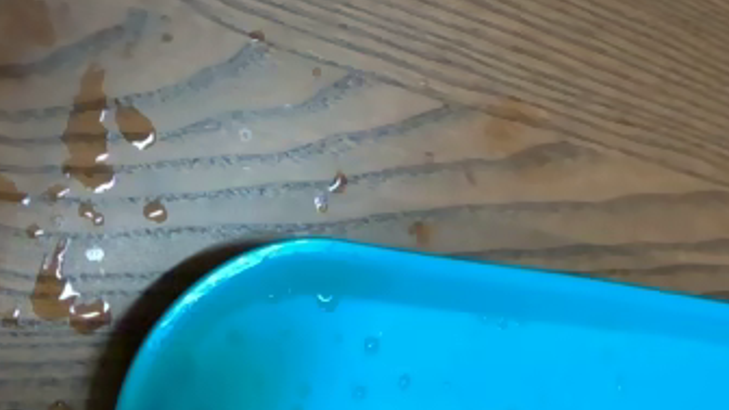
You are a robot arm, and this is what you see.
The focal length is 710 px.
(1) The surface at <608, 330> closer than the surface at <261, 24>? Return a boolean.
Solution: false
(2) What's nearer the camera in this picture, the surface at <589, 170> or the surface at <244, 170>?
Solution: the surface at <244, 170>
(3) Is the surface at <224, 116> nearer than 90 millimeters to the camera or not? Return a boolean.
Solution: false
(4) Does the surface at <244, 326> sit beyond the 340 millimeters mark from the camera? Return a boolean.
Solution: false
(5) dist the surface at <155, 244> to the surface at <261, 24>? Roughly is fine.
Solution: 66 millimeters
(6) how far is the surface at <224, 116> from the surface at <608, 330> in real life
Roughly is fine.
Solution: 149 millimeters
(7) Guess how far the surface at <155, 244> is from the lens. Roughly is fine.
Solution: 181 millimeters
